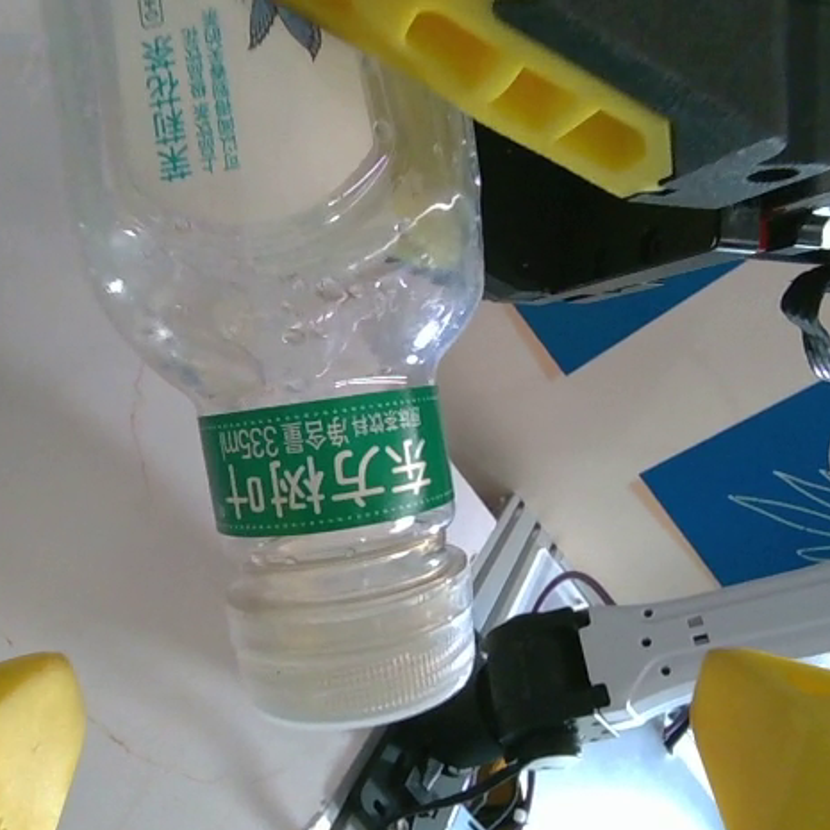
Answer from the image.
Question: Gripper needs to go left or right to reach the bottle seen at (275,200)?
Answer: I'm going with left.

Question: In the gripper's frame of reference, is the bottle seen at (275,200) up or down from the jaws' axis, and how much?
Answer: It's 0.059 metres up.

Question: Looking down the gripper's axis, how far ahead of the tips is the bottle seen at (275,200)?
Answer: About 0.026 metres along the axis.

